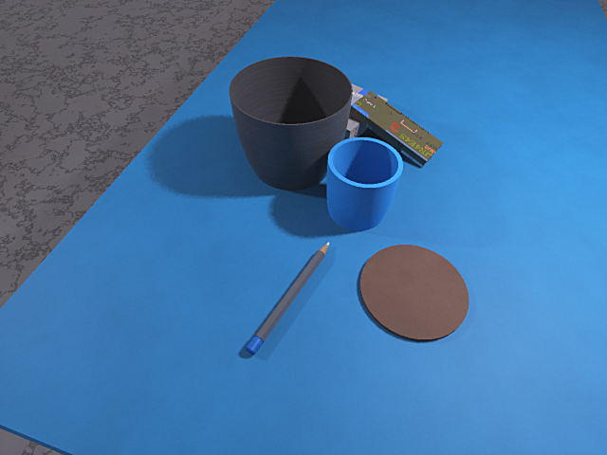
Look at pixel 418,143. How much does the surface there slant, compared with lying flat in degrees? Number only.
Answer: 14
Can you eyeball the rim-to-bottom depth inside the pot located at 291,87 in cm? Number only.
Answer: 8.4
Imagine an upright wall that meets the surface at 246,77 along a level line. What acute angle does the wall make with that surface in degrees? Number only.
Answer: 1
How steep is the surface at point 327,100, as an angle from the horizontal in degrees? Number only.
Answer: 84
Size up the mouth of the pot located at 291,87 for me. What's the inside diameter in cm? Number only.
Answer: 11.1
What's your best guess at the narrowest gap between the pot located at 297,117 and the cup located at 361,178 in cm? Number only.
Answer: 0.6
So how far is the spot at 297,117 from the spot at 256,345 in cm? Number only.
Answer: 26.2
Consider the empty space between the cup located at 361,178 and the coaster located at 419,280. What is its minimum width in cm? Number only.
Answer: 2.6
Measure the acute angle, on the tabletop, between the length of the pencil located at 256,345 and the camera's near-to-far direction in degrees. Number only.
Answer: 31
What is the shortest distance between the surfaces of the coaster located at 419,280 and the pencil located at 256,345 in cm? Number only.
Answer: 3.5
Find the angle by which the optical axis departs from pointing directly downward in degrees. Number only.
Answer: 38
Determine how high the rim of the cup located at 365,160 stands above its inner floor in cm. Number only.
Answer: 6.1
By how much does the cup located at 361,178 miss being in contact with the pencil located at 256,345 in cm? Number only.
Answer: 2.5
